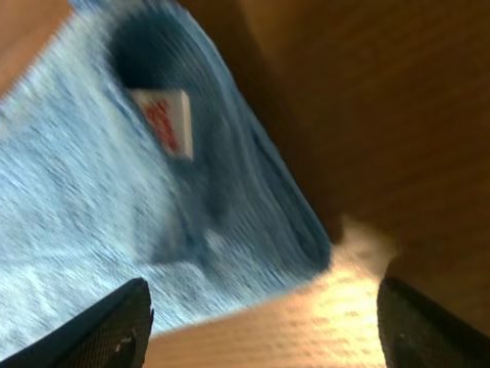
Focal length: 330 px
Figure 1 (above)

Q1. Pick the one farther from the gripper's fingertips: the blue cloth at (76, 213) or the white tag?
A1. the blue cloth

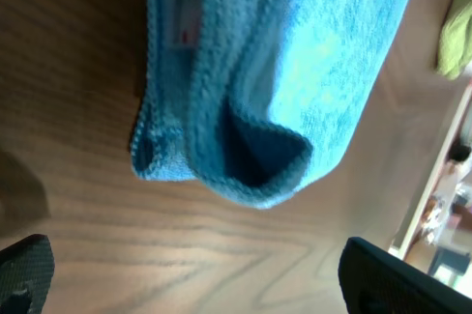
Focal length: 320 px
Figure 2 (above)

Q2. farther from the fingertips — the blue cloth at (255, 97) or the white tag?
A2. the white tag

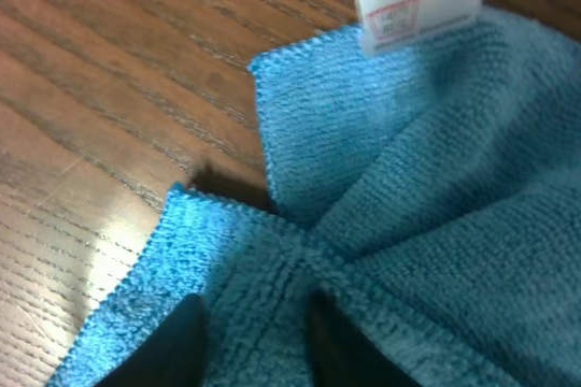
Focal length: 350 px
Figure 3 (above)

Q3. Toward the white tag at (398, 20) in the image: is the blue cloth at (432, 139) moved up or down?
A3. up

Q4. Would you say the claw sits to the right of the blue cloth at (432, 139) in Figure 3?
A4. no

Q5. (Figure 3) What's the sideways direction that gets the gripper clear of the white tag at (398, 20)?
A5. left

